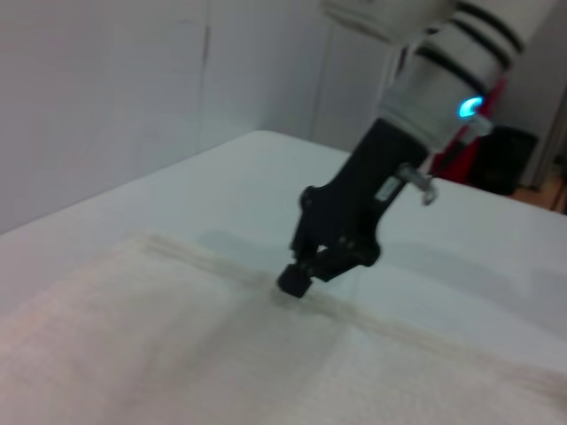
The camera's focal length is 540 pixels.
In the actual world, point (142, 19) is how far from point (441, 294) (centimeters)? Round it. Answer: Around 38 centimetres.
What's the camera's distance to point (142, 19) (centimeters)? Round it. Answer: Around 53 centimetres.
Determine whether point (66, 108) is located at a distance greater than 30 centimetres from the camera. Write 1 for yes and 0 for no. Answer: 1
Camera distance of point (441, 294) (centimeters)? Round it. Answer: Around 47 centimetres.
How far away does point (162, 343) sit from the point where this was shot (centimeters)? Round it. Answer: Around 36 centimetres.
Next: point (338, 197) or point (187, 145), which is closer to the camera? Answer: Point (338, 197).
